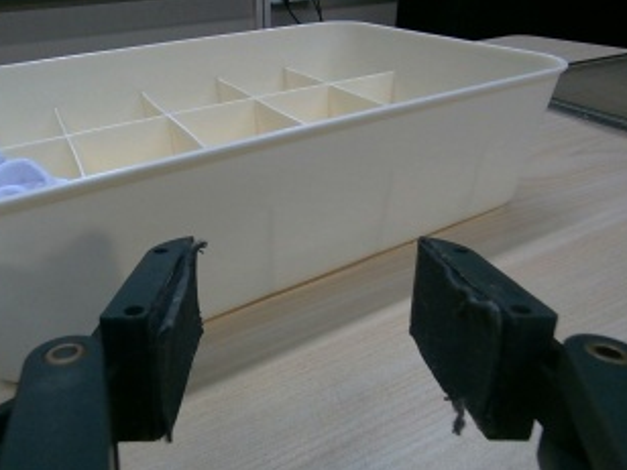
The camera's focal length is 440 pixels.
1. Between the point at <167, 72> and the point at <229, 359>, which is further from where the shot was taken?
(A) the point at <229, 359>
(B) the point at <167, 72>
B
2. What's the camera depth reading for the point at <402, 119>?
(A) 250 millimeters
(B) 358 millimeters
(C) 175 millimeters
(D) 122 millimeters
C
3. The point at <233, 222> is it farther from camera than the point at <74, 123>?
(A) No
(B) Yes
A
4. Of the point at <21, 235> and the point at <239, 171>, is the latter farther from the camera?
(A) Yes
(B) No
A
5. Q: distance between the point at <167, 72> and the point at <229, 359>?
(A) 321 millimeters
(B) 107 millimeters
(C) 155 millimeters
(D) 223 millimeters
D
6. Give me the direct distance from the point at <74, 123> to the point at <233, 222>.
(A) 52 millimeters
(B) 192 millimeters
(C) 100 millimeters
B
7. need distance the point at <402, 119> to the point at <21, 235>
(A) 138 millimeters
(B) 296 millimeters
A
